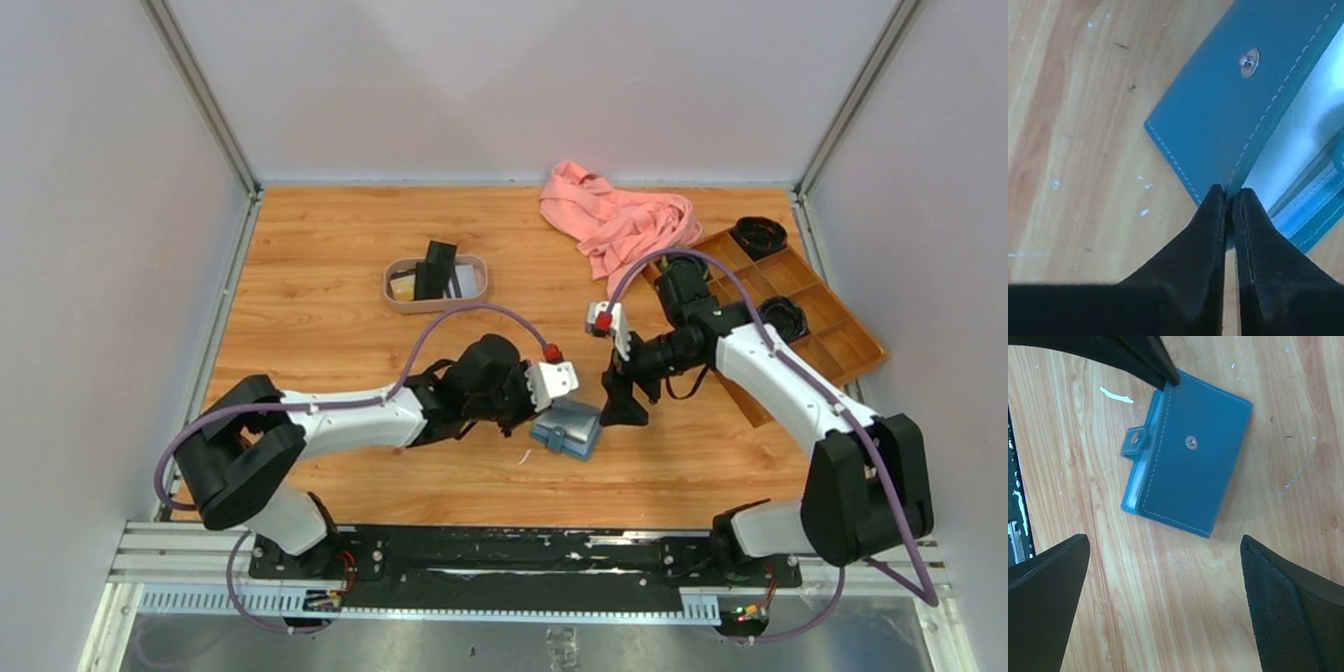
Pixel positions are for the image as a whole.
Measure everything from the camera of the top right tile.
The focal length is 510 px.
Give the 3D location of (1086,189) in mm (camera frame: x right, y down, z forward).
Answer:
(-37, 8, 220)

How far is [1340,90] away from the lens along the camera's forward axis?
15.7 centimetres

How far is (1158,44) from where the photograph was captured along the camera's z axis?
8.32 inches

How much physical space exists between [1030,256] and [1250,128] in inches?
5.27

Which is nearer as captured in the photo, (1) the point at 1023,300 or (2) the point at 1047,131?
(1) the point at 1023,300

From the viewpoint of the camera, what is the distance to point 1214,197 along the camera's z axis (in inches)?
5.19

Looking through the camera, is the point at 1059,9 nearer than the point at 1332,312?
No

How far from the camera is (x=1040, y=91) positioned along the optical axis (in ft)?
0.737

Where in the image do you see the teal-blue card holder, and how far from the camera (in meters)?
[1283,67], 0.124 meters

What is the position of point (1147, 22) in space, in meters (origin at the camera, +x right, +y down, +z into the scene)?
(-0.011, -0.061, 0.212)

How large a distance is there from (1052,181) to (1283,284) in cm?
16.0

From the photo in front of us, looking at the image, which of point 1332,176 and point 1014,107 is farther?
point 1014,107

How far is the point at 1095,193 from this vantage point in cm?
21.9

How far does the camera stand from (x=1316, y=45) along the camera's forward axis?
0.118 metres

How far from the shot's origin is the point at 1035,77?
225mm

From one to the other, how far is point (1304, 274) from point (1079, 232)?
0.150 metres

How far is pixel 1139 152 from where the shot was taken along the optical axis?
21.4 cm

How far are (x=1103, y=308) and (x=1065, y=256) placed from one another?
194 millimetres
